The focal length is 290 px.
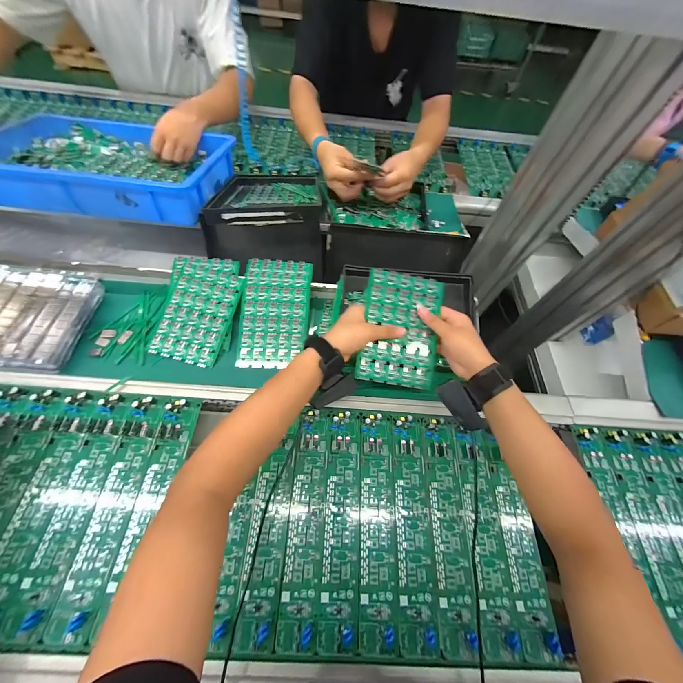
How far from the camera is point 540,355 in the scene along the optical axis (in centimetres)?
70.1

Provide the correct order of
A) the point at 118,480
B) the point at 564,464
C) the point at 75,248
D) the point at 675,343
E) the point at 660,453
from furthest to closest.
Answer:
the point at 75,248 → the point at 675,343 → the point at 660,453 → the point at 118,480 → the point at 564,464

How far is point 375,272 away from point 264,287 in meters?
0.196

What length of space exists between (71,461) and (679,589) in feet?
2.739

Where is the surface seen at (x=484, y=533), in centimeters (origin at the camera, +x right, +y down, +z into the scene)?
(19.6, 26.3, 40.3)

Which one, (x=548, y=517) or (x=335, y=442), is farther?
(x=335, y=442)

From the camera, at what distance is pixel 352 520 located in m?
0.399

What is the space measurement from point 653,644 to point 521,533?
187 millimetres

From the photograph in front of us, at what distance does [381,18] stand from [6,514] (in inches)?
46.85

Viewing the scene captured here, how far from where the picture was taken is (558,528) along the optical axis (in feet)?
0.970

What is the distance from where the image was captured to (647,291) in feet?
1.723

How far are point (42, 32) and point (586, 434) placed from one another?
4.702ft

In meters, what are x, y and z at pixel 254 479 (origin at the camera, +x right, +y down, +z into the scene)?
(-0.122, 0.193, 0.412)

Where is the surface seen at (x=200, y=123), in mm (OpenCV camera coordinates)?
(-312, -484, 653)

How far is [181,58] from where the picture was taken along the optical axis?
2.579ft

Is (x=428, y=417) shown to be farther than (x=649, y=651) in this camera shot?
Yes

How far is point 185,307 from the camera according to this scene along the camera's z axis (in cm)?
49.4

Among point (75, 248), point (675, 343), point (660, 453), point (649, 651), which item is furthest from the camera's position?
point (75, 248)

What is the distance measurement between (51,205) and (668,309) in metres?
1.059

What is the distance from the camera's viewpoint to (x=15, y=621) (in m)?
0.329

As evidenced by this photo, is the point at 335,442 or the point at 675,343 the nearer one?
the point at 335,442

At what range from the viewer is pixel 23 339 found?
1.449 feet

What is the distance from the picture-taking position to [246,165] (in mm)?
742
